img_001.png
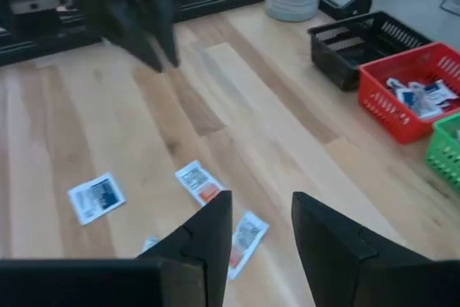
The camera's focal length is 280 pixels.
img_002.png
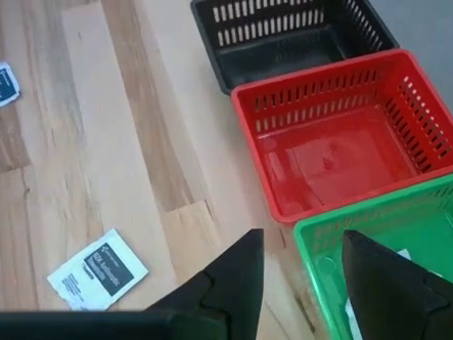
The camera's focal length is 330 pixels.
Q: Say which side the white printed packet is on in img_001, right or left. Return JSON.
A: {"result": "left"}
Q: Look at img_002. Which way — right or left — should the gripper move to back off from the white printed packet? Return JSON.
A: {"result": "right"}
